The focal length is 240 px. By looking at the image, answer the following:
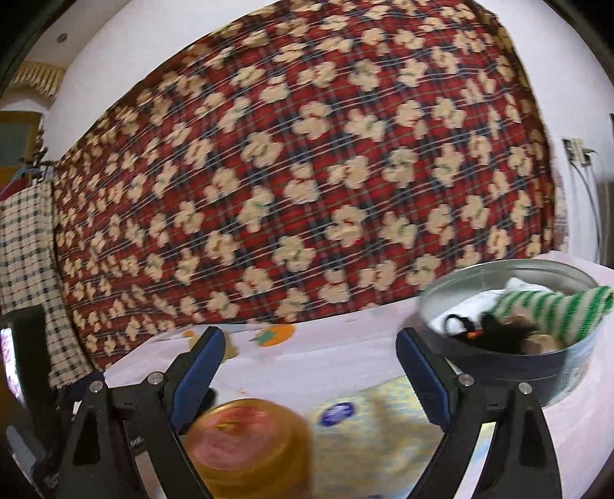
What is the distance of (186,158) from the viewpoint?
1.378ft

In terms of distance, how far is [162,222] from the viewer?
0.459 m

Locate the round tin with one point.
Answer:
(510, 345)

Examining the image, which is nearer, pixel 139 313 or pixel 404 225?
pixel 404 225

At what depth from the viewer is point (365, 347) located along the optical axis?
0.330 metres

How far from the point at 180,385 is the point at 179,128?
0.571m

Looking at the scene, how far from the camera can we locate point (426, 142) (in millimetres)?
361

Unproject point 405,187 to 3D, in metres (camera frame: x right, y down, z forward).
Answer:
(0.174, -0.142, 0.390)

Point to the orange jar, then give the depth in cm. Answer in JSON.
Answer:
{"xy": [245, 441], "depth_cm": 13.9}

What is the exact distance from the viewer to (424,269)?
1.435 ft

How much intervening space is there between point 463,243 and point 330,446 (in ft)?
1.486

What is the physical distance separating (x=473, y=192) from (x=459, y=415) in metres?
0.481

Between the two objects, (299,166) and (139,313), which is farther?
(139,313)

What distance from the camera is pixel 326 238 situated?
0.426 m

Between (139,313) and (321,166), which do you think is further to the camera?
(139,313)

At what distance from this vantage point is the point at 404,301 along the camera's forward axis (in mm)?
448

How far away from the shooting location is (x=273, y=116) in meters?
0.377

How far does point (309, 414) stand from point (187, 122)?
588mm

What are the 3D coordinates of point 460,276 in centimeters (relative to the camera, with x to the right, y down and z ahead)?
(25.4, 2.0, 33.9)
